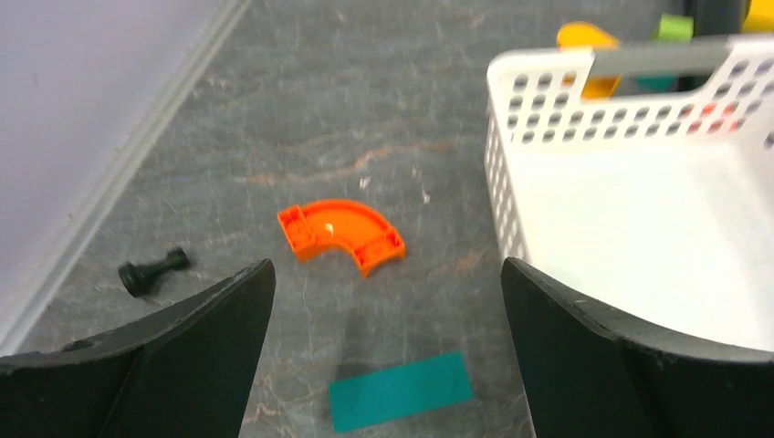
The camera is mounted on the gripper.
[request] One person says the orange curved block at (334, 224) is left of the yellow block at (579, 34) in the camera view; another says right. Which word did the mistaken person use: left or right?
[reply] right
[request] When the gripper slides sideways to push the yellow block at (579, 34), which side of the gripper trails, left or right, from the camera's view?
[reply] left
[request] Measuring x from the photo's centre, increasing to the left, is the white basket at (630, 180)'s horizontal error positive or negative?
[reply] negative
